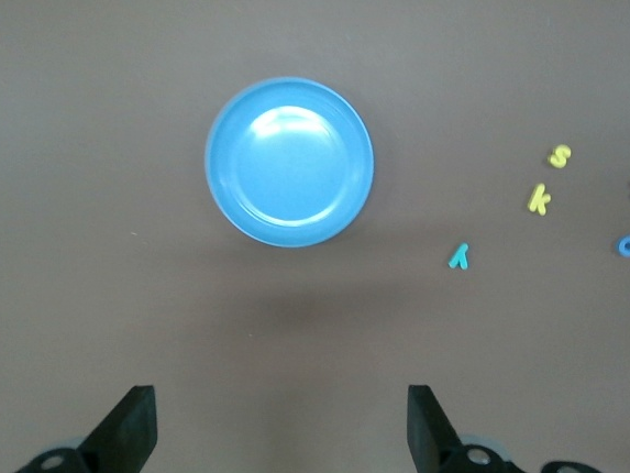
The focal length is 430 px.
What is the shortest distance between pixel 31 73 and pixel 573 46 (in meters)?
0.644

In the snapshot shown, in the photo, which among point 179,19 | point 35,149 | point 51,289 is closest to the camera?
point 179,19

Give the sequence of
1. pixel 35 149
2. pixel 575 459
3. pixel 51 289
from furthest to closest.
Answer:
pixel 575 459 > pixel 51 289 > pixel 35 149

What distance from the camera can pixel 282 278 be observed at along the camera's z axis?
55.6cm

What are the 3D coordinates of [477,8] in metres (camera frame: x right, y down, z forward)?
(0.187, -0.263, 0.487)

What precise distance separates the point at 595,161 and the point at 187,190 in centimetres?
50.6

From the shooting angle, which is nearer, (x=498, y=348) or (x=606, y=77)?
(x=606, y=77)

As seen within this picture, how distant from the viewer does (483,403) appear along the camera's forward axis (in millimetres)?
591

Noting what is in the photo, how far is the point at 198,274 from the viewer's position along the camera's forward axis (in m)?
0.555

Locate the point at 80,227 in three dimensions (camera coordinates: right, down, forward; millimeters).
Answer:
(-302, -12, 543)

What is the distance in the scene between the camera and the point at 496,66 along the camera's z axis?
1.640 feet

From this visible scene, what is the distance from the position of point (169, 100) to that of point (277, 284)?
0.264m

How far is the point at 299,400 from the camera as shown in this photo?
59.2 cm

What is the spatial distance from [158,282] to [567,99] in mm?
557

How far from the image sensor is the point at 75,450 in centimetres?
10.9

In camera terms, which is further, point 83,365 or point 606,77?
point 83,365

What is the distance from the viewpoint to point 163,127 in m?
0.517

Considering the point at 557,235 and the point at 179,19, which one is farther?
the point at 557,235

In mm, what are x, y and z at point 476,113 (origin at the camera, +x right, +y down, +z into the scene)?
(194, -148, 511)

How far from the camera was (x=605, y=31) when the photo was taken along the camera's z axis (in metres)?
0.491

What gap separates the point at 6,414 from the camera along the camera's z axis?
600 mm

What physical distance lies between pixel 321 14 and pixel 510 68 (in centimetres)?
23.1

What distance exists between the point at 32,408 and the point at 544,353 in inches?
28.28
